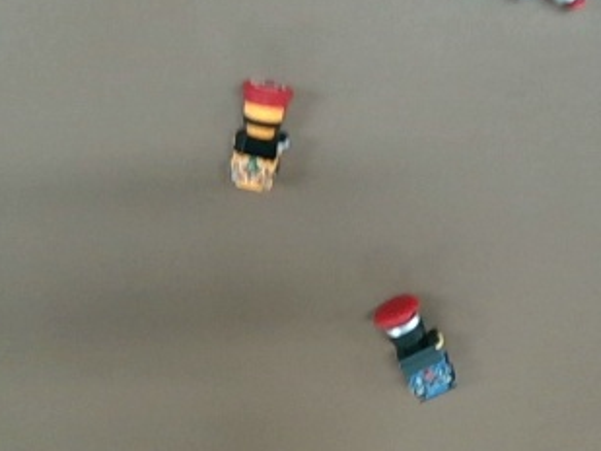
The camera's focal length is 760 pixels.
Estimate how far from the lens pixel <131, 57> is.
approximately 57.4 centimeters
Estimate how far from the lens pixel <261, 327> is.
approximately 61.3 centimeters
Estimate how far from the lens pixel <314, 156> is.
approximately 57.6 centimeters
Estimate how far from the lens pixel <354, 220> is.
approximately 58.5 centimeters
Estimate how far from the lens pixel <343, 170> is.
approximately 57.7 centimeters
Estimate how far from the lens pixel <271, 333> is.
approximately 61.4 centimeters
